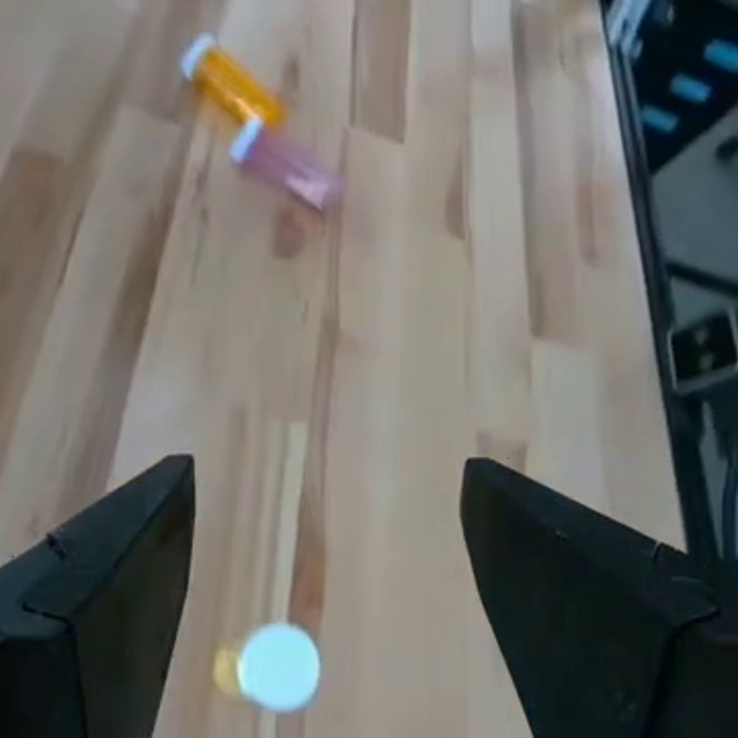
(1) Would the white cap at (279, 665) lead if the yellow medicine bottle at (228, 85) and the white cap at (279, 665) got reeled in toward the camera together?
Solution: yes
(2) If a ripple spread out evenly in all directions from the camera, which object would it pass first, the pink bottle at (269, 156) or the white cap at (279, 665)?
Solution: the white cap
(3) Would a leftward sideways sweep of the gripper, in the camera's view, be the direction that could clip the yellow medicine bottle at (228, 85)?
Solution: yes
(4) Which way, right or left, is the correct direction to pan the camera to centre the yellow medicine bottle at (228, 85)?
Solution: left
